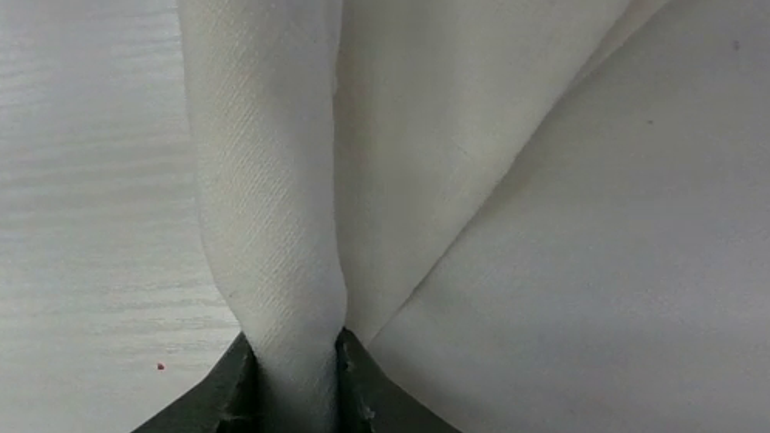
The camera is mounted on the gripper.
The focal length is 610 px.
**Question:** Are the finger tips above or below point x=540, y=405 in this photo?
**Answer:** Above

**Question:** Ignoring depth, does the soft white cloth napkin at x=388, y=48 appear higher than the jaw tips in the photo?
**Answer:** Yes

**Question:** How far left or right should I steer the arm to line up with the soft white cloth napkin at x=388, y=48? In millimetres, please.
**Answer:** 22 to the right

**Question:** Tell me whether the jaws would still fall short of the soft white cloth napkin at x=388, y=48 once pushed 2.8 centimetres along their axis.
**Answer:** Yes

